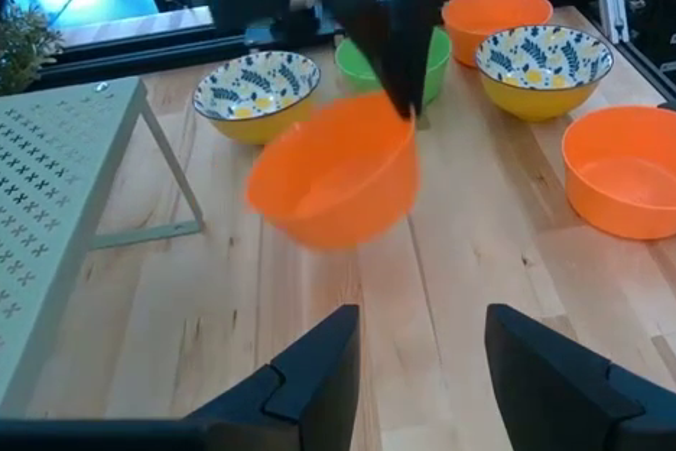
> So is the patterned bowl at (545,62) left of the fingers, or right of them? Reply in plain English.
Right, I think.
> To aim straight at the patterned bowl at (545,62), how far up or down in the gripper frame should the gripper travel? A rough figure will do. Reply in plain English.
Move 70 mm up.
> I'm aiming for the orange bowl at (650,162): left or right from here? Reply in plain English.
For the orange bowl at (650,162), it's right.
> Forward distance along the approach axis, fingertips to the patterned bowl at (545,62)? A rough figure will do. Reply in plain English.
That'd be 405 mm.
> how far forward along the gripper's axis is the orange bowl at (650,162) relative to the finger tips
A rough figure will do. Reply in plain English.
Looks like 294 mm.
